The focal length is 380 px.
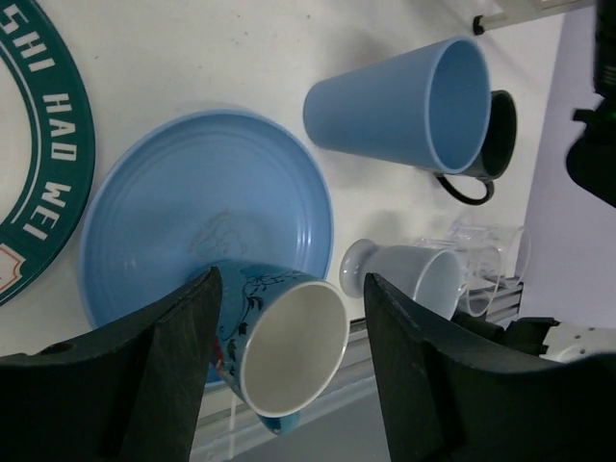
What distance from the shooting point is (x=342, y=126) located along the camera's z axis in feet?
0.956

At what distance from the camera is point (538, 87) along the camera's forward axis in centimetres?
66.7

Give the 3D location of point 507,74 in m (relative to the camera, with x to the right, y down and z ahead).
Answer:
(0.311, -0.245, 0.576)

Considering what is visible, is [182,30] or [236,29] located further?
[236,29]

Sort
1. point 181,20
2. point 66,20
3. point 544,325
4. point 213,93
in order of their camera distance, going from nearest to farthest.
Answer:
point 66,20 → point 181,20 → point 213,93 → point 544,325

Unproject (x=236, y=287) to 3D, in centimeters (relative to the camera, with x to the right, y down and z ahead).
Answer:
(-4.1, 3.1, 22.0)

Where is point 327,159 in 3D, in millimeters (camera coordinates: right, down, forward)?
(20, -69, 353)

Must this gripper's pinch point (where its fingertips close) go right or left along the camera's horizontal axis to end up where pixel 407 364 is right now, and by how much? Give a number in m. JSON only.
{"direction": "right", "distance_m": 0.029}

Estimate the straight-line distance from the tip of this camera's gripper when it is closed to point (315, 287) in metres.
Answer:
0.070

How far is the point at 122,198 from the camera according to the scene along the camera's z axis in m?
0.229

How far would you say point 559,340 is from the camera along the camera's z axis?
0.455 metres

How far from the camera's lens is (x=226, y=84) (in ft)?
0.893

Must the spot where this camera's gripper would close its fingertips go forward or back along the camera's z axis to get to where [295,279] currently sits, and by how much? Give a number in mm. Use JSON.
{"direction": "forward", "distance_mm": 63}

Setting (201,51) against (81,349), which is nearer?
(81,349)

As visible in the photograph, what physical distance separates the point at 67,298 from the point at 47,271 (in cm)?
2.1

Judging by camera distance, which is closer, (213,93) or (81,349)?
(81,349)

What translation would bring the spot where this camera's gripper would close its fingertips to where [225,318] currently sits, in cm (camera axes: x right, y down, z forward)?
(-3.9, 2.9, 6.0)

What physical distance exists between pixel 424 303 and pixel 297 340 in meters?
0.186

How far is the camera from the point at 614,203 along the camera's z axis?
0.294 m

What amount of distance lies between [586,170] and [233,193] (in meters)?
0.277

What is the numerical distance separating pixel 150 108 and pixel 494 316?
71.0 cm

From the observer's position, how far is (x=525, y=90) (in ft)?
2.060

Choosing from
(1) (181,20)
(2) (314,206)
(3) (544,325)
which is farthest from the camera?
(3) (544,325)

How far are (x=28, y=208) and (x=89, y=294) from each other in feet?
0.183

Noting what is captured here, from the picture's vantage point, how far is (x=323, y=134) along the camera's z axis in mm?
315

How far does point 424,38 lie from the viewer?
418mm

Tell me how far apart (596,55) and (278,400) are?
31.9cm
